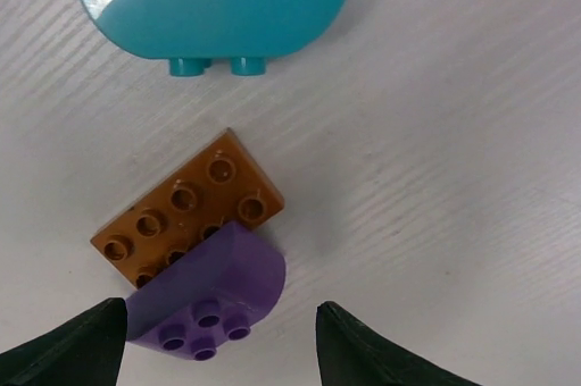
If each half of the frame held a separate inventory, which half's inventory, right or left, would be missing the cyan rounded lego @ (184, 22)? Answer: right
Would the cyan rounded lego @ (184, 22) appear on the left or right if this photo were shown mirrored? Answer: right
